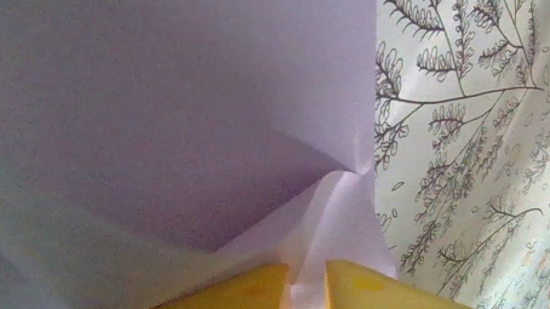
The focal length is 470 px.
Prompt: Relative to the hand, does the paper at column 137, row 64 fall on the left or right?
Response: Left

